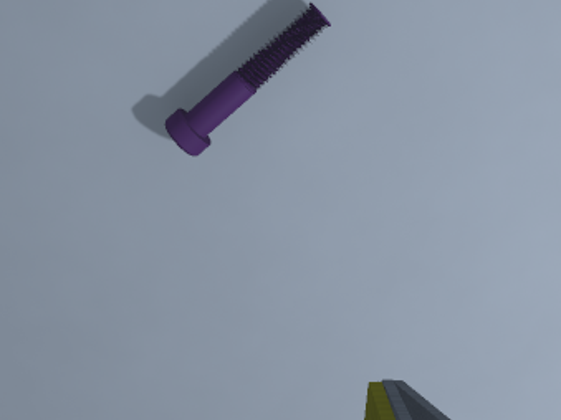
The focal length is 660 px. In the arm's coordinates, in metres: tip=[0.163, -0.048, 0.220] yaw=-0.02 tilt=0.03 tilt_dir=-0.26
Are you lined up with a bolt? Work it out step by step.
Bolt: pixel (242, 85)
Going straight down, the gripper lands at: (172, 47)
Gap right in the picture ~ 0.034 m
Gap up in the picture ~ -0.015 m
Picture right, in the arm's axes = (cos(yaw), sin(yaw)) = (cos(-0.02), sin(-0.02)) = (1.000, -0.020)
Picture up, in the arm's axes = (-sin(yaw), cos(yaw)) = (0.020, 1.000)
Move = gap right * picture right + gap up * picture up = 0.034 * (1.000, -0.020) + (-0.015) * (0.020, 1.000) = (0.034, -0.016) m
Goal = tip + move = (0.163, -0.048) + (0.034, -0.016) = (0.197, -0.064) m
Distance to move = sqrt(0.034**2 + (-0.016)**2) = 0.038 m
Lined up (within 0.02 m)? 0.038 >= 0.02, so no
